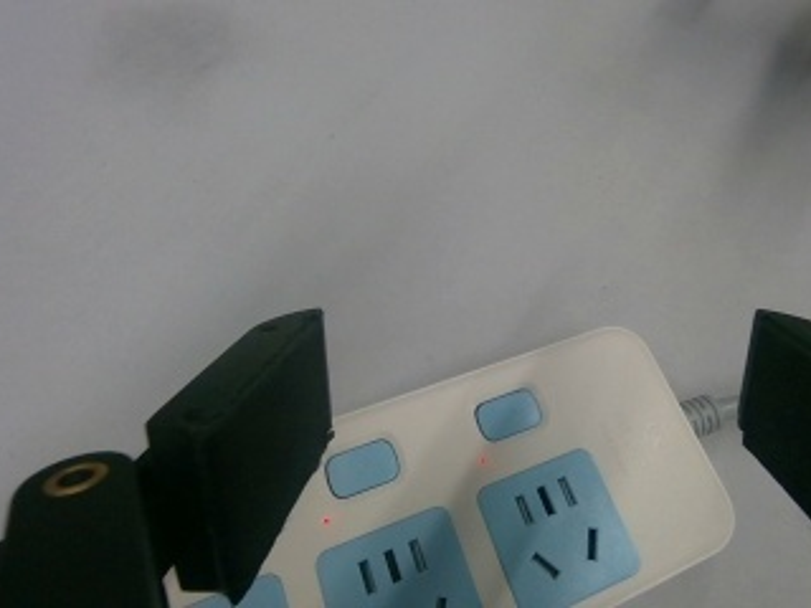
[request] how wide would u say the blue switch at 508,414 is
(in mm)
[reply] 11 mm.
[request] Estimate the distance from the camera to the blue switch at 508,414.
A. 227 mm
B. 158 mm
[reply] B. 158 mm
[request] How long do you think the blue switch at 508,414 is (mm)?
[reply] 18 mm.
